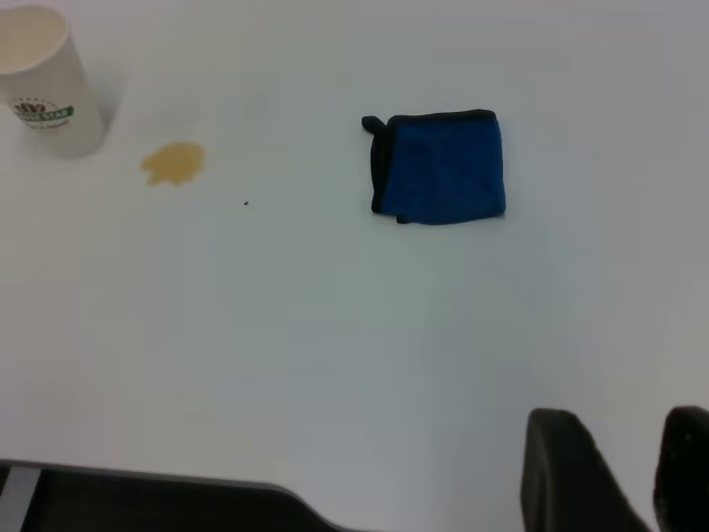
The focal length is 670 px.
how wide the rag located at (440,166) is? about 4.4 inches
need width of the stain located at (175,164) about 2.3 inches
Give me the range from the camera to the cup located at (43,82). about 21.4 inches
